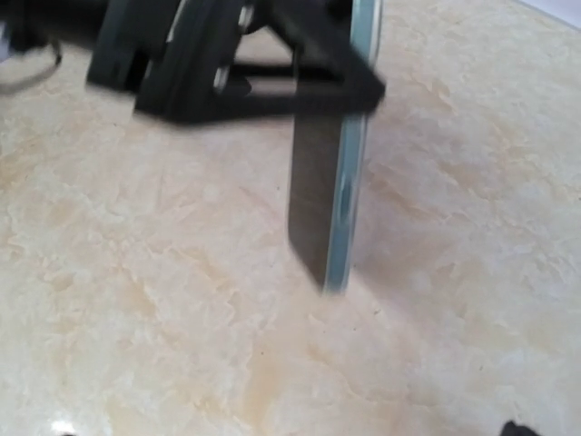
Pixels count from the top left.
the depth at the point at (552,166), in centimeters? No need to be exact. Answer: About 34 centimeters.
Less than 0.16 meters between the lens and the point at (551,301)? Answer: Nope.
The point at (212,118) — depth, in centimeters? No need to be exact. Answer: About 15 centimeters.
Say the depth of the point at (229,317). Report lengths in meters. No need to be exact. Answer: About 0.30 meters.
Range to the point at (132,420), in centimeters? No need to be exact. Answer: About 27 centimeters.
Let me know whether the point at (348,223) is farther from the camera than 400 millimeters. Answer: Nope.
